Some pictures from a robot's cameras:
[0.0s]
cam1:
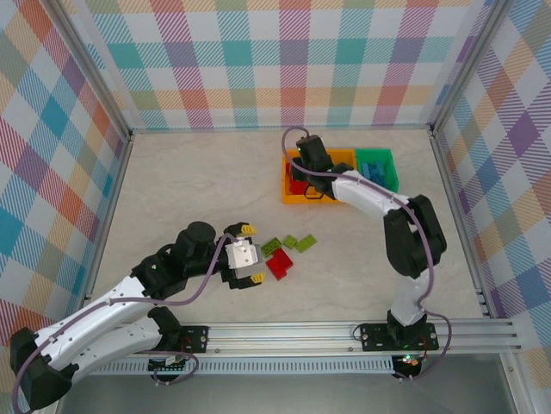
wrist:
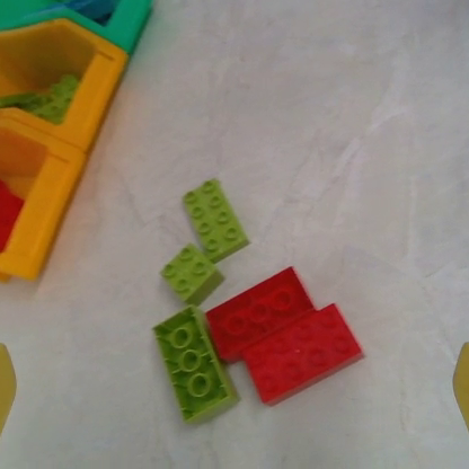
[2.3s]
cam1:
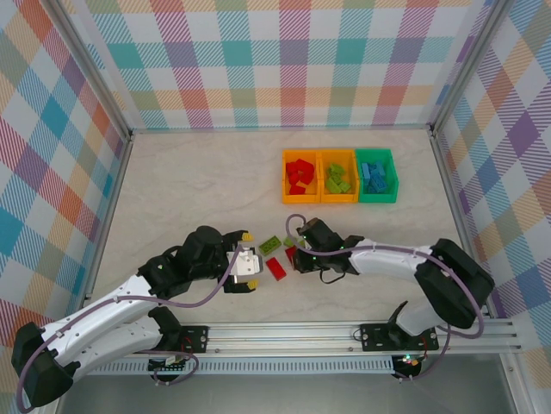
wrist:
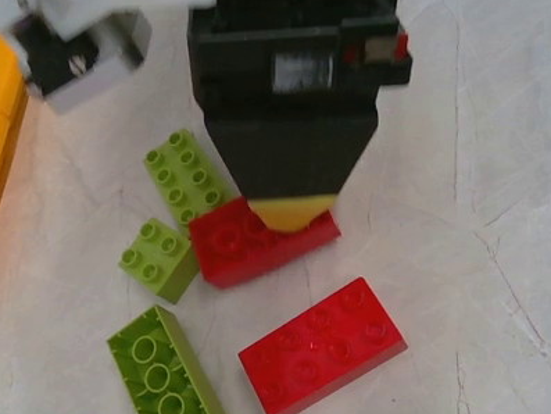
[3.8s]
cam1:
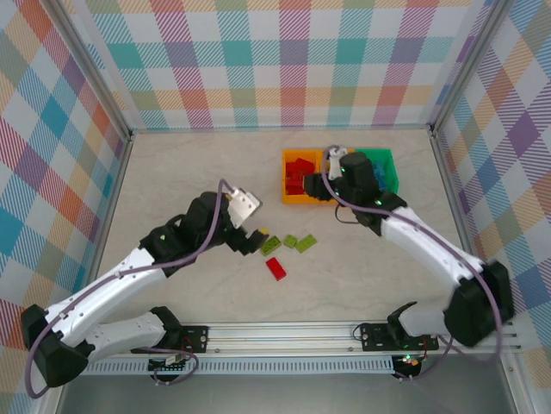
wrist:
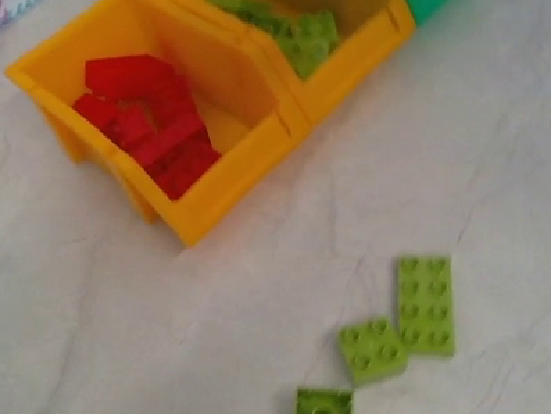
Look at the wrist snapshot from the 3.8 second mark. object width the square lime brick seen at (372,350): 1.3 inches
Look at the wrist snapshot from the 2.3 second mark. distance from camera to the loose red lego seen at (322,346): 8.8 inches
